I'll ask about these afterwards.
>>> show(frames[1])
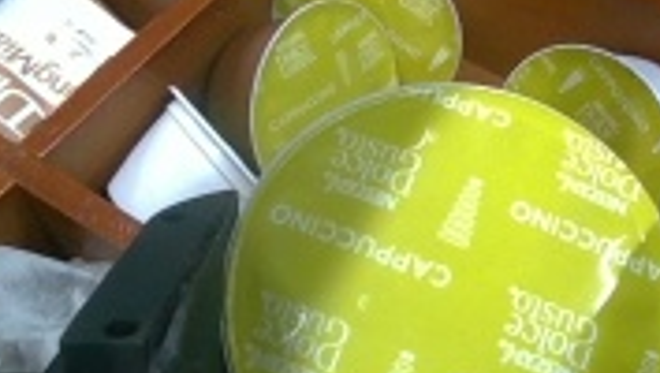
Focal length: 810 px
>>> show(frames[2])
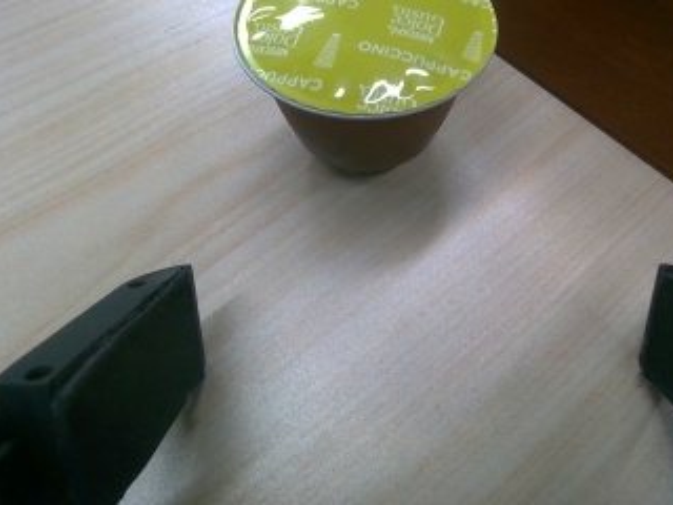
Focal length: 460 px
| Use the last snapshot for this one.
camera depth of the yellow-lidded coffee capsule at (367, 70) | 3.4 inches |
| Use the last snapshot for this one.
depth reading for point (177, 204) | 4.8 inches |
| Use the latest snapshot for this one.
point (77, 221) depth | 4.8 inches |
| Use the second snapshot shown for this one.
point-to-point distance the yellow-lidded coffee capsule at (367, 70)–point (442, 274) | 1.9 inches |
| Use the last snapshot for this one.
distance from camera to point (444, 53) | 3.4 inches |
